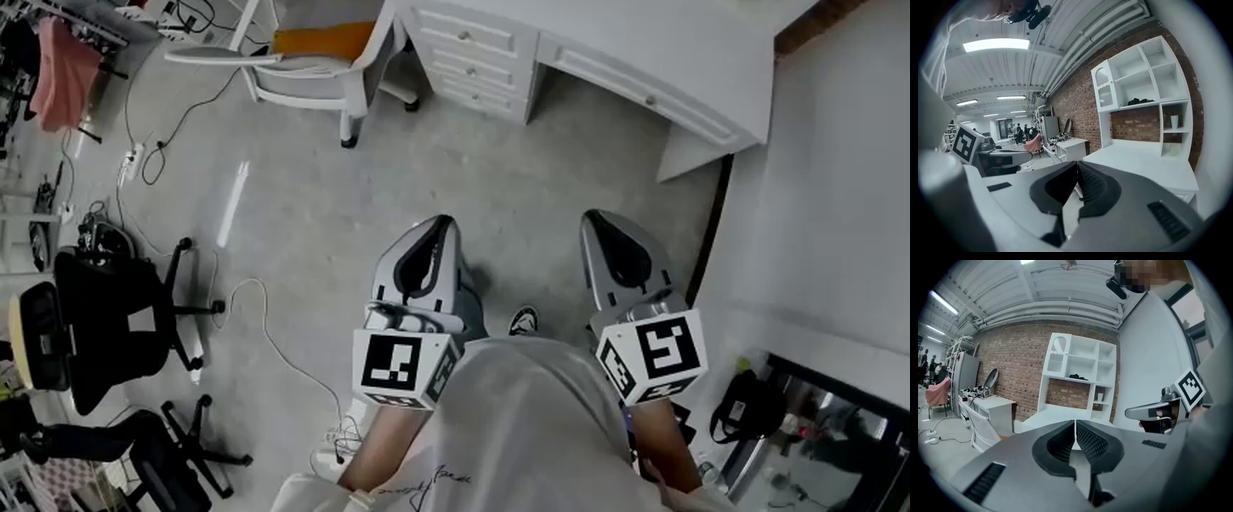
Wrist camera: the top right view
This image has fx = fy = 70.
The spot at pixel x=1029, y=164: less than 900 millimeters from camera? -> No.
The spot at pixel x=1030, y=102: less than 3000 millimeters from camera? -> No.
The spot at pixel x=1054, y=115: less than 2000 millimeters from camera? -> No.
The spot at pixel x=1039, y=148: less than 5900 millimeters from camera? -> Yes.
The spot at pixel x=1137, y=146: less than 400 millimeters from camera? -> No.
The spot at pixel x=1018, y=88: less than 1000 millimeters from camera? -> No.
